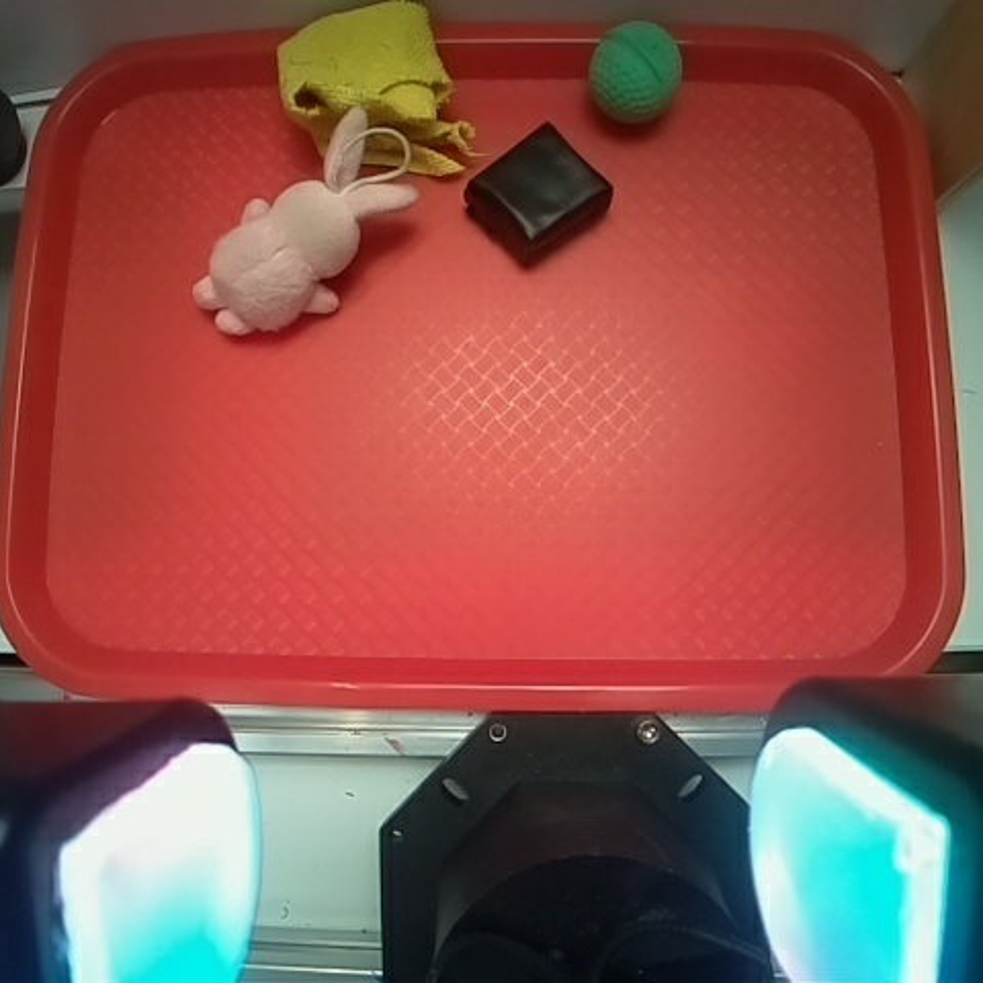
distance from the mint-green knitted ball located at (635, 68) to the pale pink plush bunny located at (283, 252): 16.9 cm
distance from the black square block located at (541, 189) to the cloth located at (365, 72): 9.0 cm
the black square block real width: 5.0 cm
